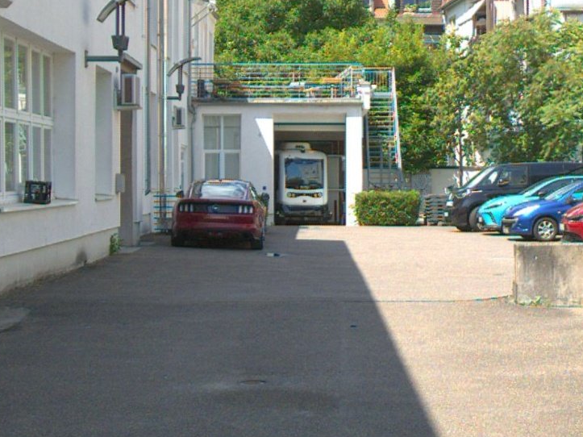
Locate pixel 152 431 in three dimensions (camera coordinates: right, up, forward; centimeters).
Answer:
(-81, -119, 770)

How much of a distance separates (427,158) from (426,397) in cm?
4576

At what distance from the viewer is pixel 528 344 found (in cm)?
1118

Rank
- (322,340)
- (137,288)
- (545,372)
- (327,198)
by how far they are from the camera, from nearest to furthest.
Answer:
(545,372) → (322,340) → (137,288) → (327,198)

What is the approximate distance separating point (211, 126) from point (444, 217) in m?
9.72

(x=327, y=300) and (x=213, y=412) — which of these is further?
(x=327, y=300)

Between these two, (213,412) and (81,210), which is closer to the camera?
(213,412)

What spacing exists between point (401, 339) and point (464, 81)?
3853cm

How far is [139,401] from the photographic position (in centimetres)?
889

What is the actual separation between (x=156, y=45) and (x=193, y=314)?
21629 mm

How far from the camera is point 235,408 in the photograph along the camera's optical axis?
848 centimetres

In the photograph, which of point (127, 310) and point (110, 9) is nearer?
point (127, 310)

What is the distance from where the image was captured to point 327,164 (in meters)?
47.9

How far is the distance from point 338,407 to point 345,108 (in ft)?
115

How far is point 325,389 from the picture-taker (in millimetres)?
9167

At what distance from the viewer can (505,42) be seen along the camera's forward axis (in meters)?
49.4

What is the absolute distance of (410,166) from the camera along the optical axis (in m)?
54.0

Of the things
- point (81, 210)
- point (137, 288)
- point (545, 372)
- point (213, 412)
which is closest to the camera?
point (213, 412)

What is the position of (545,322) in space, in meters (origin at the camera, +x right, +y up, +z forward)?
(2.49, -0.97, 12.75)

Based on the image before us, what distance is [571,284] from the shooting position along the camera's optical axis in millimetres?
14313

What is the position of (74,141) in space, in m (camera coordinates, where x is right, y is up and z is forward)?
(-3.28, 1.11, 19.74)

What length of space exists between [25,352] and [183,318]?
262cm

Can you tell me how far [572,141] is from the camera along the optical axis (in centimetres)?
5048
